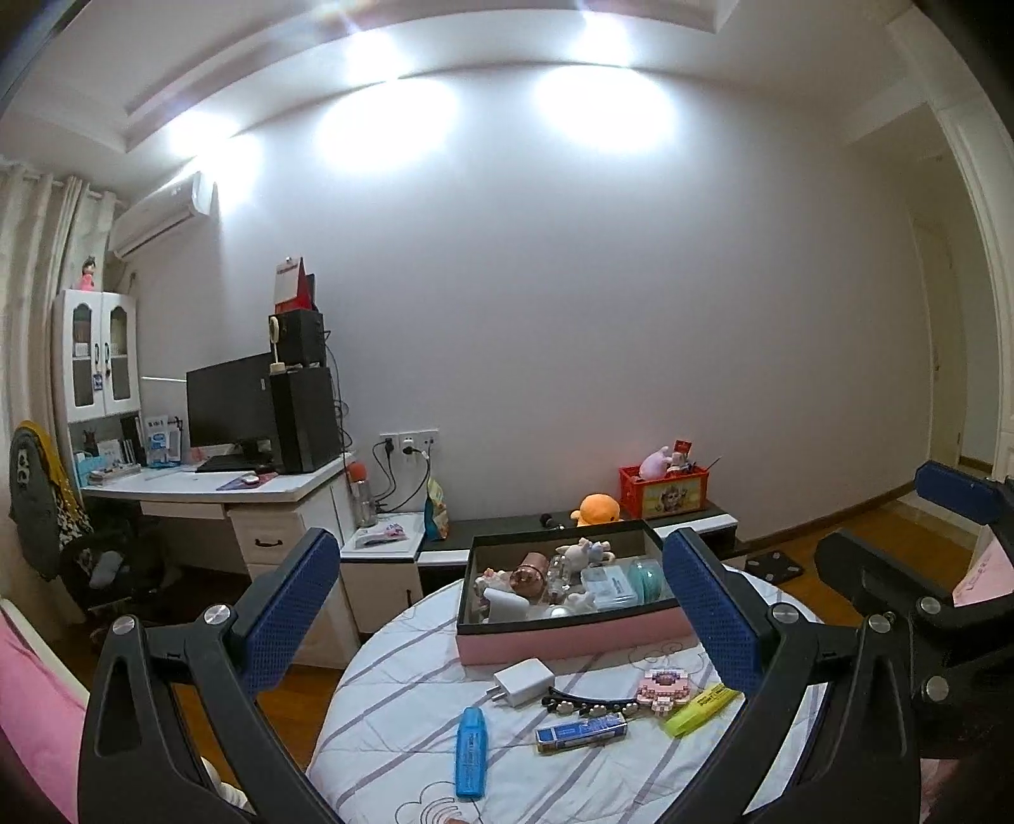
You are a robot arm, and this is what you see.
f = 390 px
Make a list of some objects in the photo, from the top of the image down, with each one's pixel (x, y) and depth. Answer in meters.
black computer monitor: [229, 402]; 1.374 m
black computer tower: [308, 438]; 1.247 m
pink toy: [656, 466]; 1.389 m
red plastic basket: [674, 494]; 1.353 m
orange plush toy: [596, 509]; 1.288 m
pink black storage box: [478, 643]; 0.362 m
white power adapter: [518, 684]; 0.310 m
pink toy: [662, 690]; 0.264 m
yellow highlighter: [709, 702]; 0.240 m
black beaded hair band: [558, 702]; 0.292 m
blue small box: [583, 732]; 0.243 m

